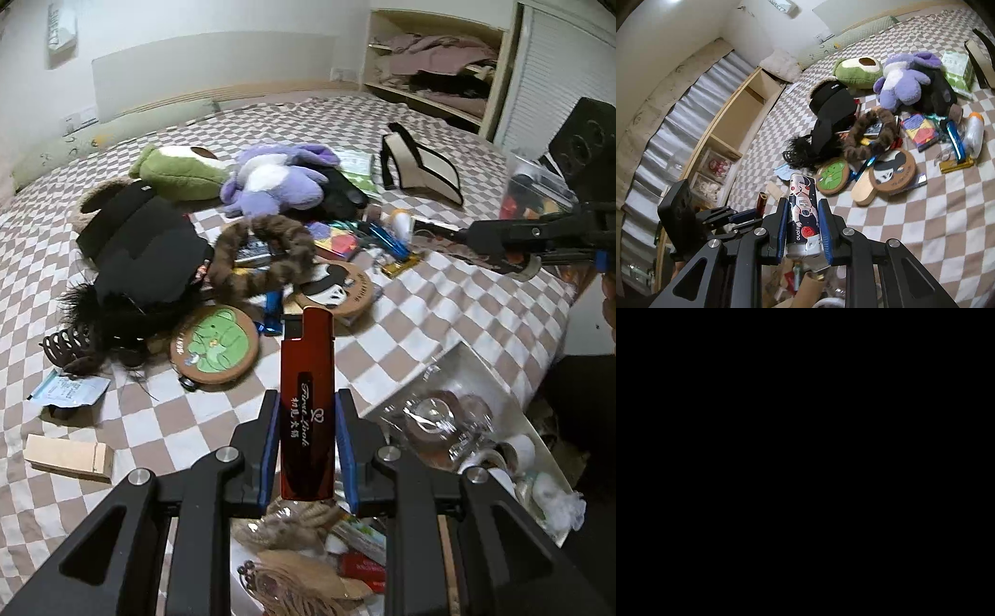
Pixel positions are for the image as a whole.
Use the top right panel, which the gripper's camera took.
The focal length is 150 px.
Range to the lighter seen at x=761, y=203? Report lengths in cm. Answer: Close to 20.3 cm.
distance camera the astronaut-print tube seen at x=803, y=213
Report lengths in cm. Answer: The camera is 10.1 cm from the astronaut-print tube seen at x=803, y=213.
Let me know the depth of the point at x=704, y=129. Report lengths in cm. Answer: 98.8 cm, roughly.
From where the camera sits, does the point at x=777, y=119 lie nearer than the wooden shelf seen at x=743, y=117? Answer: yes
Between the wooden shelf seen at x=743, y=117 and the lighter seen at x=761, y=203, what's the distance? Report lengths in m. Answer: 1.145 m or so.
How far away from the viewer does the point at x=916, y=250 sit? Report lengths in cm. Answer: The camera is 15.2 cm from the point at x=916, y=250.
